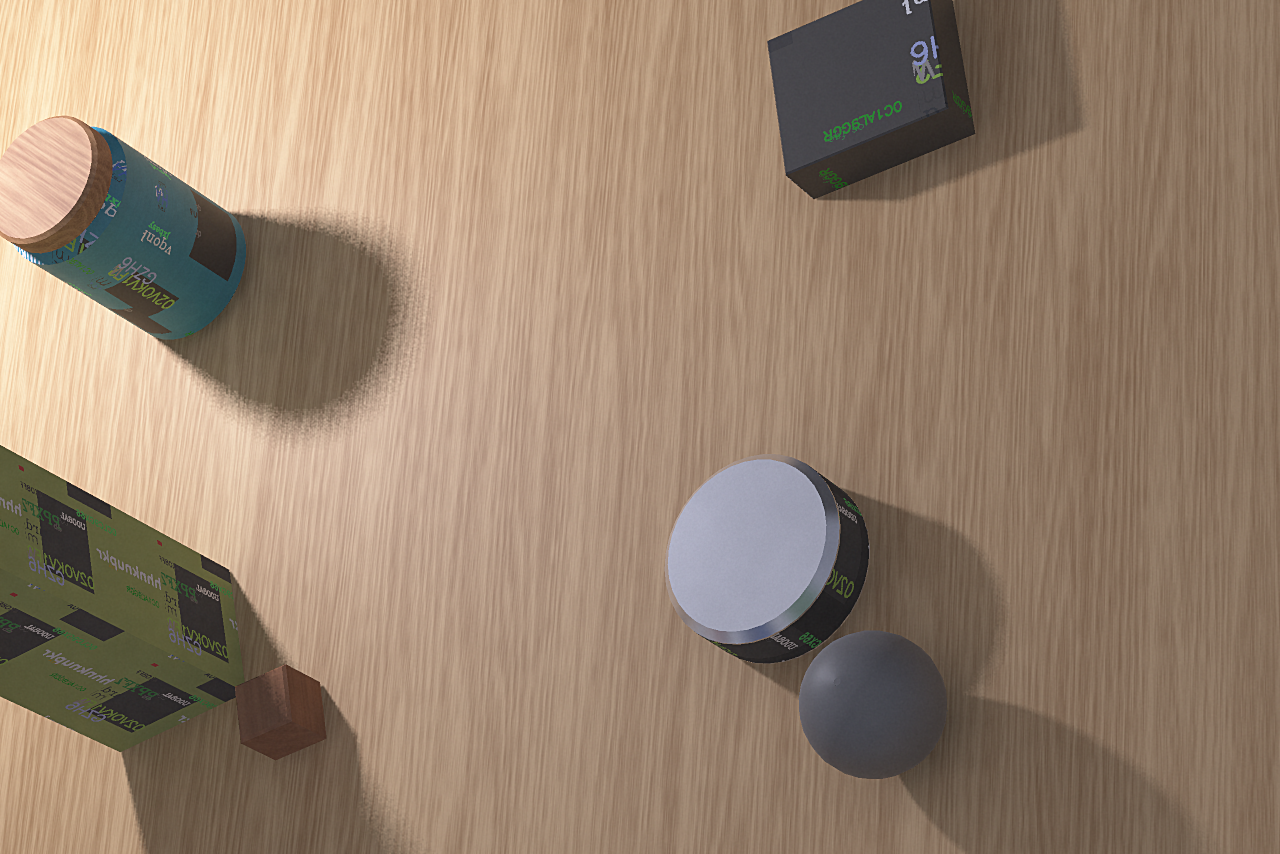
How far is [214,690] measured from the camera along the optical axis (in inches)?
66.15

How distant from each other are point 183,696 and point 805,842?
0.339 meters

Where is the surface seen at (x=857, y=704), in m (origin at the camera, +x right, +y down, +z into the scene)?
(0.086, 0.110, 1.437)

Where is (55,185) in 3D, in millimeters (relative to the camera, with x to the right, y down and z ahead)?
(-276, -114, 1708)

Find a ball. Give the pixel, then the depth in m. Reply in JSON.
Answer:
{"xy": [873, 704], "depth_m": 1.436}

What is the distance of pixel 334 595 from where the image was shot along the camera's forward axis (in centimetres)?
168.2

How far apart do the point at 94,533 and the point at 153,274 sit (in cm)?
16.5

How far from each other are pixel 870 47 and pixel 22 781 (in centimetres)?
54.3

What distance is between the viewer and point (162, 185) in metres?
1.740

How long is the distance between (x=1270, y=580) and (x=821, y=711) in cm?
18.5

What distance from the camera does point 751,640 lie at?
59.37 inches

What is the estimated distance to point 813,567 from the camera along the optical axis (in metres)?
1.500

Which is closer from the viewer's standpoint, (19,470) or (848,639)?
(848,639)

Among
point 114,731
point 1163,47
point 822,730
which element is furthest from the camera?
point 114,731

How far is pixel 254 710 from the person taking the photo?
164.2cm

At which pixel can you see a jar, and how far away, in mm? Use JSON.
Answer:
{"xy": [119, 227], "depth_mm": 1714}

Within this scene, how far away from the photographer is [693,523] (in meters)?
1.542

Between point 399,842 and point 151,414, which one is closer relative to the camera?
point 399,842

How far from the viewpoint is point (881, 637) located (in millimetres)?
1455
